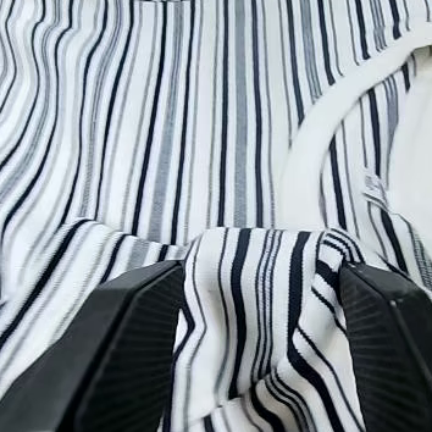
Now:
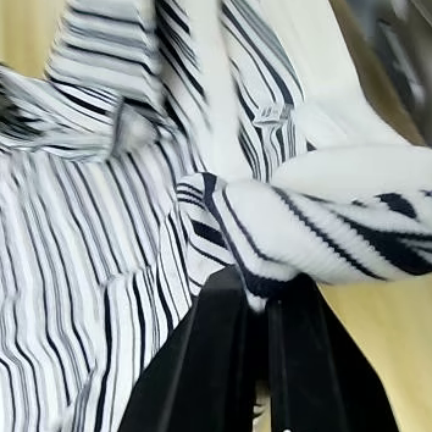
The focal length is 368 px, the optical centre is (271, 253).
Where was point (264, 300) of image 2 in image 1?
moved
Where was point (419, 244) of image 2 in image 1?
moved
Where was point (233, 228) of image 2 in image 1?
moved
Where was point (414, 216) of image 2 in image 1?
moved
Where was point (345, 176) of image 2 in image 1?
moved
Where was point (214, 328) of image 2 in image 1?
on the gripper
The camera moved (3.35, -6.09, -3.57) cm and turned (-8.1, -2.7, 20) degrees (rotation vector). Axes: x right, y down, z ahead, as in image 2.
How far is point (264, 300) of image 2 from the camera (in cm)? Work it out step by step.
Same point in image 1: it moved, so can't triangulate
Depth by eye: about 6.7 cm
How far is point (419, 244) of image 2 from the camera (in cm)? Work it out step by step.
Same point in image 1: it moved, so can't triangulate
Depth by eye: about 6.4 cm
